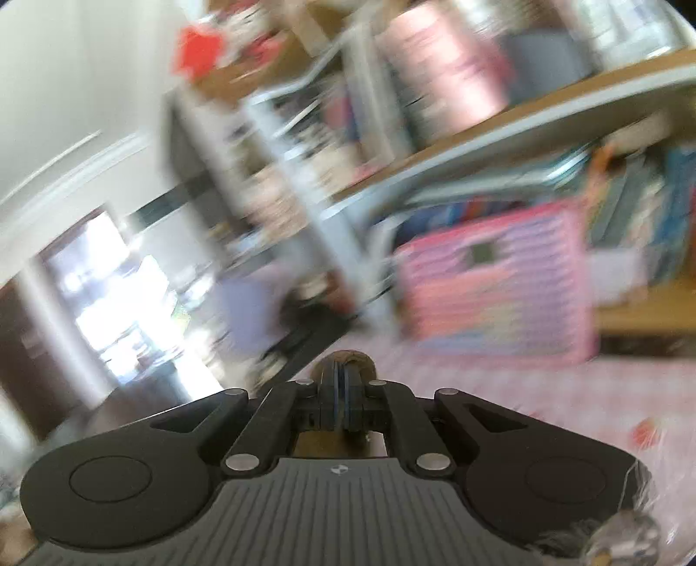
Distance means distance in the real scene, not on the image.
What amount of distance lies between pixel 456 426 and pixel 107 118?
9.765 ft

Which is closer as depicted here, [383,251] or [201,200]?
[383,251]

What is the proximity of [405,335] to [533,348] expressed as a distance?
29.2 centimetres

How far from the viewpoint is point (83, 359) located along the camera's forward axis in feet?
7.734

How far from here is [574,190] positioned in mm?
316

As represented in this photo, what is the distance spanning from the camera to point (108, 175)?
2.242 metres

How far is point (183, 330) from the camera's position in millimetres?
2711

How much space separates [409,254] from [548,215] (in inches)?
10.04

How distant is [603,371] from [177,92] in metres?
2.112

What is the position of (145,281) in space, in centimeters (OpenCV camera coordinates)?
(-170.9, -8.2, 256.8)

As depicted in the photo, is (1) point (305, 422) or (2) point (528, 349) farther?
(2) point (528, 349)

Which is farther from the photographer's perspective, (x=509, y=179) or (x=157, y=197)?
(x=157, y=197)

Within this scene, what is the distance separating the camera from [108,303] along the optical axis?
2.471 meters

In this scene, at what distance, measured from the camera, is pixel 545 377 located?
345 millimetres

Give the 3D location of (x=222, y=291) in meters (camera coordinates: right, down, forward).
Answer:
(-0.322, 0.001, 0.879)

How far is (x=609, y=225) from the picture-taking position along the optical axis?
0.979 feet

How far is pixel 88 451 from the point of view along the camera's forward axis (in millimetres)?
48

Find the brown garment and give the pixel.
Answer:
(348, 359)
